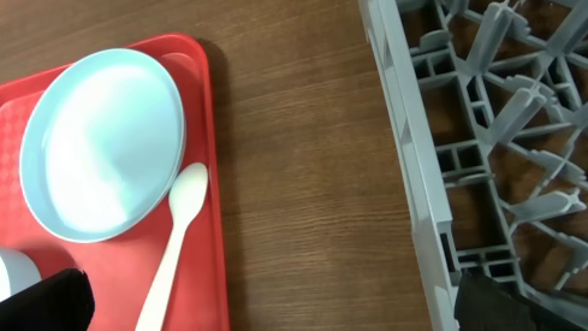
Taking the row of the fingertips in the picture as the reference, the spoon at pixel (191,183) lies above it.
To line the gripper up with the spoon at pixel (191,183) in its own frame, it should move 7 cm left and 9 cm down.
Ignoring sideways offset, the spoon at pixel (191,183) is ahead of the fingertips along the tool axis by 21 cm.
